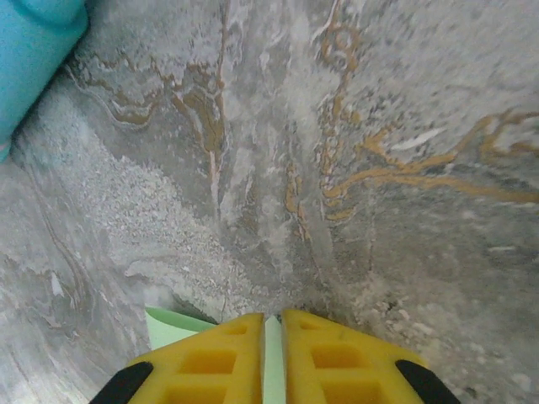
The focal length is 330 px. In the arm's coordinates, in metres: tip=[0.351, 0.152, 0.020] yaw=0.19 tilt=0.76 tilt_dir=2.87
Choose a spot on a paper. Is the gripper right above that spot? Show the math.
Paper: at (169, 327)
Going straight down, the gripper lands at: (288, 318)
Gap right in the image ≈ -0.052 m
Gap up in the image ≈ -0.016 m
Image right, in the arm's axes = (cos(yaw), sin(yaw)) = (cos(0.19), sin(0.19)) = (0.982, 0.189)
Image up, in the arm's axes = (-sin(yaw), cos(yaw)) = (-0.189, 0.982)
Move = gap right × image right + gap up × image up = -0.052 × (0.982, 0.189) + (-0.016) × (-0.189, 0.982) = (-0.048, -0.026) m
Target = tip + move = (0.351, 0.152) + (-0.048, -0.026) = (0.303, 0.126) m
Distance to move = √((-0.048)² + (-0.026)²) = 0.055 m
Lined up (within 0.02 m)? 0.055 ≥ 0.02, so no
